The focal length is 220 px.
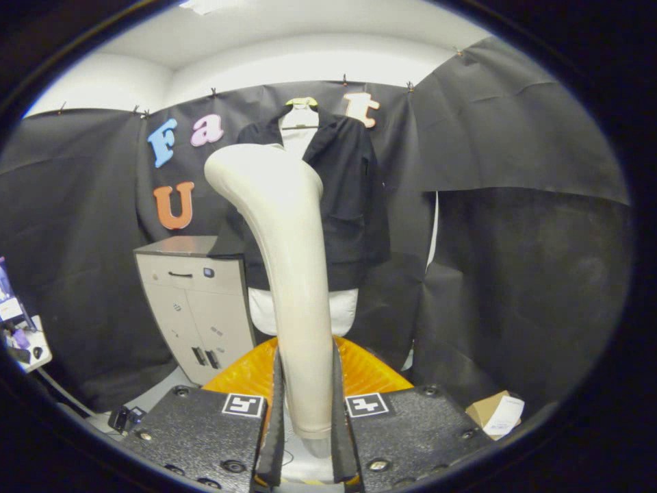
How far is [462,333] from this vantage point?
827mm

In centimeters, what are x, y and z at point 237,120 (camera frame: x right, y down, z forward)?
(-47.2, -79.2, 92.8)

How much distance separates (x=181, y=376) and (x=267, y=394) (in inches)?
71.81

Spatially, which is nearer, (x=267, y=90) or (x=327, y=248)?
(x=327, y=248)

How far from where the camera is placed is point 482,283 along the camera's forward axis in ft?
2.383

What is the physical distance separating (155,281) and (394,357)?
148.8cm

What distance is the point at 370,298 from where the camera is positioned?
1.196 meters

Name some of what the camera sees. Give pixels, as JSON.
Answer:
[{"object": "garment steamer", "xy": [287, 274]}]

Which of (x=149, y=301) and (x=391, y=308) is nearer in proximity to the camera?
(x=149, y=301)

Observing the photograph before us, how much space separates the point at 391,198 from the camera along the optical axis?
1.122 m

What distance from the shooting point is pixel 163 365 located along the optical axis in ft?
3.584

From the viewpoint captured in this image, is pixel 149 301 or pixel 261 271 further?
pixel 149 301

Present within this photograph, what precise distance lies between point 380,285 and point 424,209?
1.720ft

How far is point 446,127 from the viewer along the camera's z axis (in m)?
0.699

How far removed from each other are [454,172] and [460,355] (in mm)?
950

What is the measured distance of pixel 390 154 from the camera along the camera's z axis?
106.2cm

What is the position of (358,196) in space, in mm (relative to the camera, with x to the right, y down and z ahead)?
(86, -158, 599)

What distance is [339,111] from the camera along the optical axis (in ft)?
3.190
